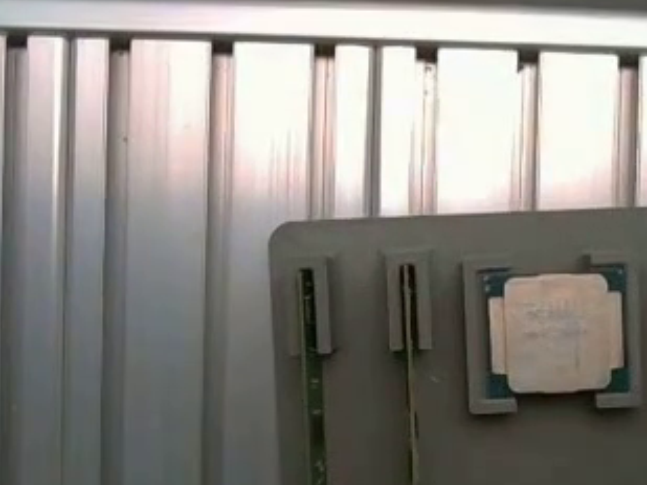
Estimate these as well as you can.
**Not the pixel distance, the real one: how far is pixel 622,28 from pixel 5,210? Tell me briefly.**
The distance is about 10.0 inches.

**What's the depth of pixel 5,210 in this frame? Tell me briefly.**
The depth is 13.4 inches.

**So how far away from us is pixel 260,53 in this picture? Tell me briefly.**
It's 13.2 inches away.

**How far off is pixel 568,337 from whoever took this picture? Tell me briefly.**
Looks like 11.5 inches.

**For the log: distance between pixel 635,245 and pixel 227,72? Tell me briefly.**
Straight line: 6.9 inches.

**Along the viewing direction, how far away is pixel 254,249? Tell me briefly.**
Around 12.9 inches.

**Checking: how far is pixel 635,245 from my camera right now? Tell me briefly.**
Roughly 12.1 inches.

